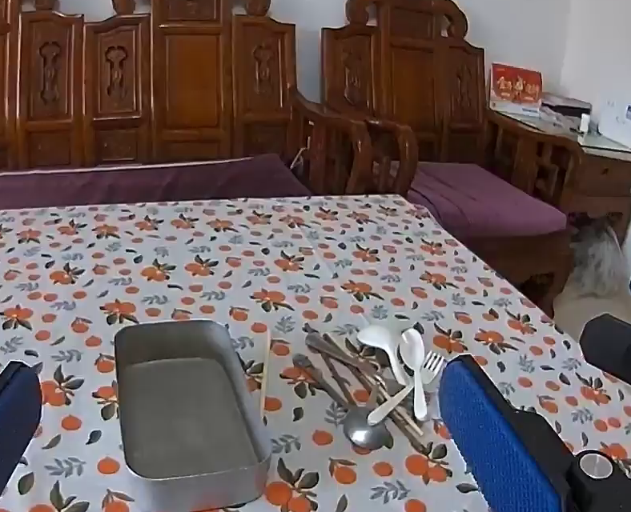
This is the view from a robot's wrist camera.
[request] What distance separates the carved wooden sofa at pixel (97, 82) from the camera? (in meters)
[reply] 1.381 m.
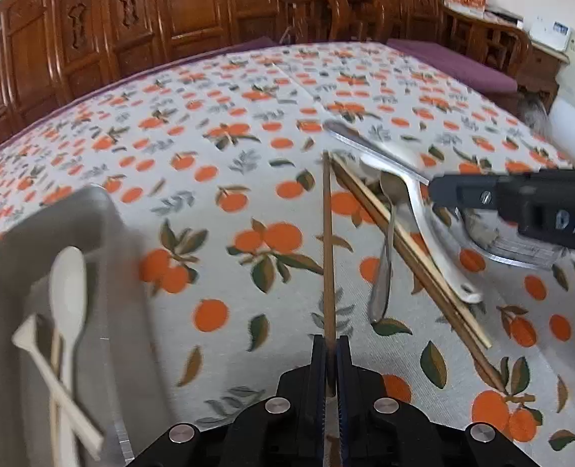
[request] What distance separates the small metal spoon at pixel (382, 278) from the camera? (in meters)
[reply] 0.177 m.
